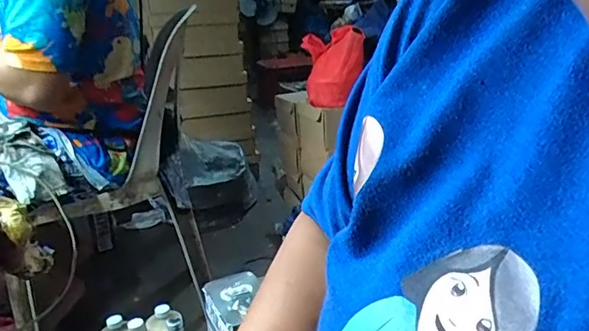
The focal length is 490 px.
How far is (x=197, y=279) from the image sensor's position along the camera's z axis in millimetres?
1216

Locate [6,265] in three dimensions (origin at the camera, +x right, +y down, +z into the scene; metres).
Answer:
(-0.328, 0.114, 0.553)

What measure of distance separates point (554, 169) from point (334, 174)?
15.4 cm

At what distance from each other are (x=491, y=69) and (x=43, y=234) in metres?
1.045

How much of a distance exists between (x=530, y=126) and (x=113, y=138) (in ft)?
3.046

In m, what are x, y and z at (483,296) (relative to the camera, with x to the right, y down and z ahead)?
(0.063, 0.044, 0.161)

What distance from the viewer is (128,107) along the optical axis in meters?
0.994

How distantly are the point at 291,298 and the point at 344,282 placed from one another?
115 mm

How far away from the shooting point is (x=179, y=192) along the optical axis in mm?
1151

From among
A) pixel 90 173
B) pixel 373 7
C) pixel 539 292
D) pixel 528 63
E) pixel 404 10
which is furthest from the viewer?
pixel 373 7

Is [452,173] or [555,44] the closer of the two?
[555,44]

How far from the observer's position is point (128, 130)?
3.283 feet

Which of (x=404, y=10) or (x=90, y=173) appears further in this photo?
(x=90, y=173)

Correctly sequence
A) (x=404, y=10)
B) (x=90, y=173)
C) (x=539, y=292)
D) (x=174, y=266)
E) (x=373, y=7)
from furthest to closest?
(x=174, y=266) → (x=373, y=7) → (x=90, y=173) → (x=404, y=10) → (x=539, y=292)

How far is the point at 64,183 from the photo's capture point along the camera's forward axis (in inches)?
36.28

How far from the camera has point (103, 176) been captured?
38.34 inches

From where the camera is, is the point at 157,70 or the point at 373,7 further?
the point at 373,7

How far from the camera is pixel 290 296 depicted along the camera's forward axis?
314 millimetres

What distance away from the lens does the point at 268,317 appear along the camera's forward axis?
12.18 inches

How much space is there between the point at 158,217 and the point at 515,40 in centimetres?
163.3

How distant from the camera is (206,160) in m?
1.723

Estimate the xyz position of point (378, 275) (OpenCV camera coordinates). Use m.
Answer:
(0.033, 0.043, 0.190)

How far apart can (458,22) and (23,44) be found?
82.5 centimetres
